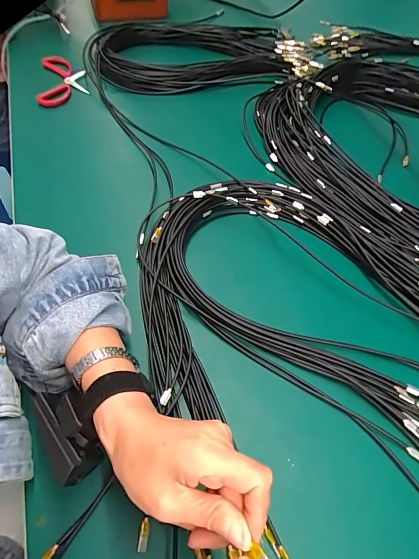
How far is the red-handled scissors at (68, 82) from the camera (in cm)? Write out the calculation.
Opposite edges: (37, 94), (89, 94)
Physical size across the view ≈ 9.9 cm
Size in pixels = 89 - 37 = 52 px
Focal length ≈ 360 px
Distance = focal length × physical size / size in pixels = 360 × 9.9 / 52 = 68.5 cm
